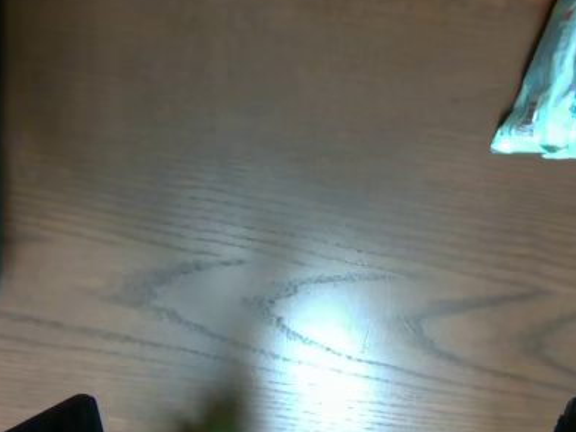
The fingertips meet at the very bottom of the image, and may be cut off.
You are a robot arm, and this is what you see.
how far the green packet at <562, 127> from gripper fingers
~9.2 inches

